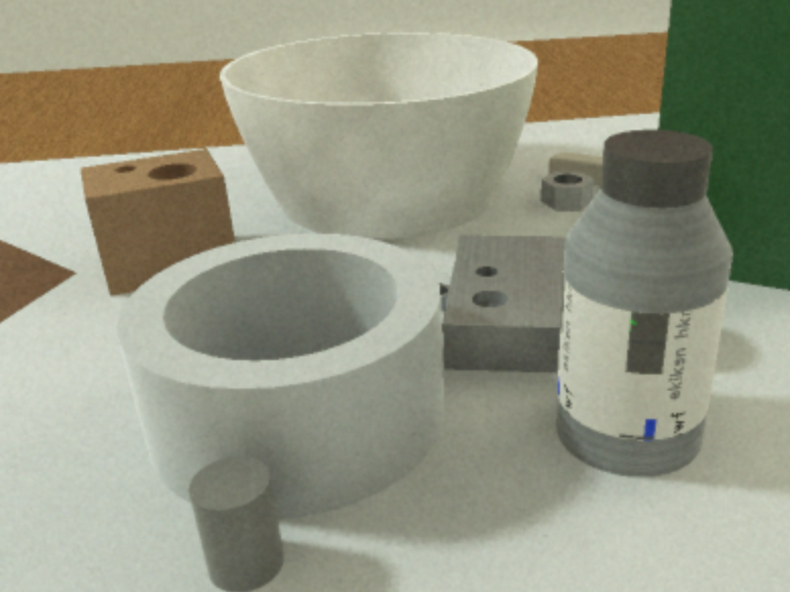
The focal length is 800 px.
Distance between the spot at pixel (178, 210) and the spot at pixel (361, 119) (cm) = 9
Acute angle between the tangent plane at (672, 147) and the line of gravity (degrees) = 90
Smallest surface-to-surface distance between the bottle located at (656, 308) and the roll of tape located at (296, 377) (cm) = 4
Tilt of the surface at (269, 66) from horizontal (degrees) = 82
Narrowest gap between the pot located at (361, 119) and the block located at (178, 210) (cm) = 2
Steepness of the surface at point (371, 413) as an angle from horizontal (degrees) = 90
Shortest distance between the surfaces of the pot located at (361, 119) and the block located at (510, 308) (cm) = 4
